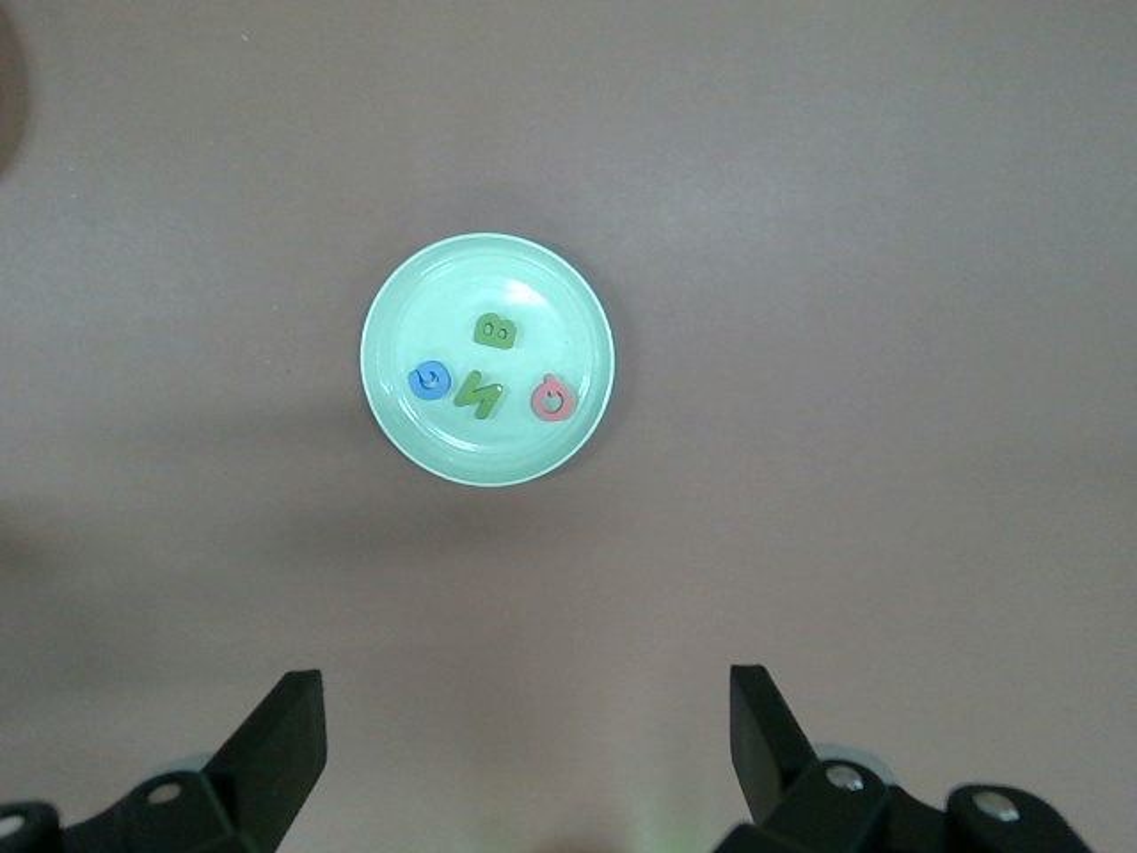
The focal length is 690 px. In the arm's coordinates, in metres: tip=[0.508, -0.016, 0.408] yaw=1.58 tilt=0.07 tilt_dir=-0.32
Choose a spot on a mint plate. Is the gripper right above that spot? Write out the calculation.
Mint plate: at (489, 445)
Going straight down, the gripper lands at: (565, 413)
Gap right in the image ≈ -0.063 m
Gap up in the image ≈ -0.026 m
Image right, in the arm's axes = (cos(yaw), sin(yaw)) = (cos(1.58), sin(1.58)) = (-0.009, 1.000)
Image up, in the arm's axes = (-sin(yaw), cos(yaw)) = (-1.000, -0.009)
Move = gap right × image right + gap up × image up = -0.063 × (-0.009, 1.000) + (-0.026) × (-1.000, -0.009) = (0.027, -0.063) m
New position = tip + move = (0.508, -0.016) + (0.027, -0.063) = (0.535, -0.079) m
Distance to move = √(0.027² + (-0.063)²) = 0.069 m
Lined up (within 0.02 m)? 0.069 ≥ 0.02, so no
